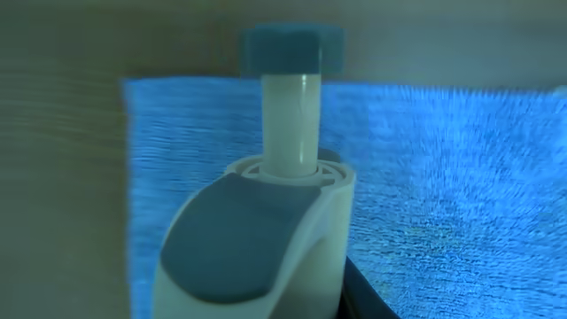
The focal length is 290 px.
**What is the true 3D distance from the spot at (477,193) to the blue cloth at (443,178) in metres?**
The distance separating the spot at (477,193) and the blue cloth at (443,178) is roughly 0.022 m.

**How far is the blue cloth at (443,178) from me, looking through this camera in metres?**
The blue cloth at (443,178) has a depth from the camera of 0.179 m.

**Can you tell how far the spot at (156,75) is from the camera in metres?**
In camera coordinates, the spot at (156,75) has a depth of 0.203 m.

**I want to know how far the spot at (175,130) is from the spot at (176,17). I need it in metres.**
Taking depth into account, the spot at (175,130) and the spot at (176,17) are 0.078 m apart.

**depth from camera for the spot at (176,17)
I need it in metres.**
In camera coordinates, the spot at (176,17) has a depth of 0.196 m.

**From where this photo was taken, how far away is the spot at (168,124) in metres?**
From the viewpoint of this photo, the spot at (168,124) is 0.206 m away.

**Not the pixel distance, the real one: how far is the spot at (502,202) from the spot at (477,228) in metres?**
The spot at (502,202) and the spot at (477,228) sit about 0.022 m from each other.

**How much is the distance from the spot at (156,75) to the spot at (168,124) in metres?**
The estimated distance from the spot at (168,124) to the spot at (156,75) is 0.035 m.

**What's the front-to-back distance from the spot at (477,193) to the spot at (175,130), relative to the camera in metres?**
The depth of the spot at (175,130) exceeds that of the spot at (477,193) by 0.029 m.

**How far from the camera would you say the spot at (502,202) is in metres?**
In this image, the depth of the spot at (502,202) is roughly 0.175 m.

